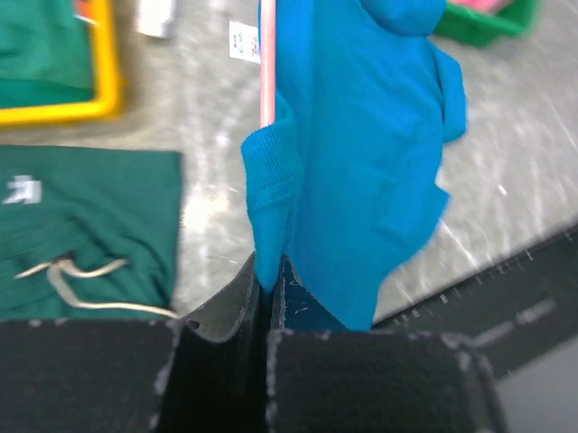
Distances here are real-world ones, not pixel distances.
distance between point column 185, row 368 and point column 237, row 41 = 44.0 cm
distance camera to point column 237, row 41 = 41.4 cm
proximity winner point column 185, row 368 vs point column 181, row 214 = point column 185, row 368
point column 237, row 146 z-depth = 40.5 cm
